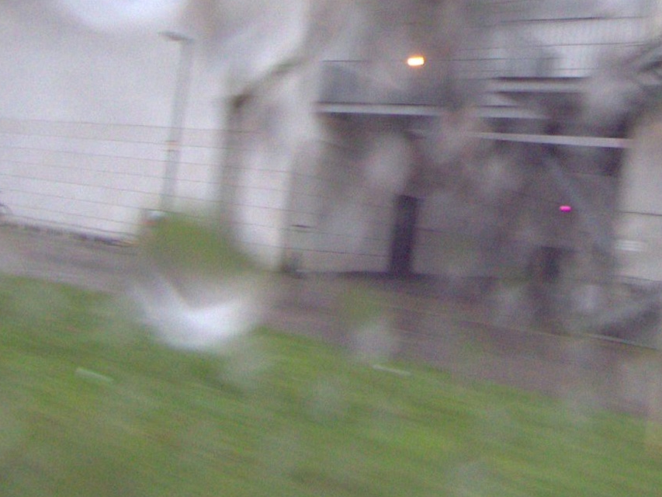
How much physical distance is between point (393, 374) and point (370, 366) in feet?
1.26

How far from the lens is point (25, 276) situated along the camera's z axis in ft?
42.6

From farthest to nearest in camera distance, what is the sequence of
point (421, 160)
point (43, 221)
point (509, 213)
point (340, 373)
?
point (509, 213) → point (43, 221) → point (421, 160) → point (340, 373)

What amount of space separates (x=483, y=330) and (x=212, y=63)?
12683 millimetres

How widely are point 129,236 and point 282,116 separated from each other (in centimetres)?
599

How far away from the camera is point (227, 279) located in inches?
313

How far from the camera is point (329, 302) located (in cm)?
1452

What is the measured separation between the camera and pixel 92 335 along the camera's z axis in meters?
7.66

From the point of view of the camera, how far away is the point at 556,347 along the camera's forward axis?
11.2 meters

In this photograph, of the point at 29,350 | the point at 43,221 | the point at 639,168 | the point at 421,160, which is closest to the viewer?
the point at 29,350

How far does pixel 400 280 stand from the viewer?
845 inches

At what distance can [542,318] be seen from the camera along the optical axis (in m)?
15.0

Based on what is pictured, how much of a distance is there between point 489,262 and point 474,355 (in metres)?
18.5

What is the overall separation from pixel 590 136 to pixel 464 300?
4652 millimetres

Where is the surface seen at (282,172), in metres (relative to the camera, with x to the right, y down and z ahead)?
(-1.17, -1.83, 19.96)

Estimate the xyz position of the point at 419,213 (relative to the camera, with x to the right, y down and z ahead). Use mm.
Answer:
(2823, -1094, 24249)

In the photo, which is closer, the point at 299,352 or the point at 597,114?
the point at 299,352

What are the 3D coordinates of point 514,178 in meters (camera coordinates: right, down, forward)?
(6.99, -2.61, 28.58)

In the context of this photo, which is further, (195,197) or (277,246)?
(195,197)

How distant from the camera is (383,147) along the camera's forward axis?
2252 centimetres

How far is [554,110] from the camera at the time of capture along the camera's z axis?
49.9ft

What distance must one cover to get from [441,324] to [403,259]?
11388 millimetres

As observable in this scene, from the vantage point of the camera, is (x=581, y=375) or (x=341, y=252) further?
(x=341, y=252)
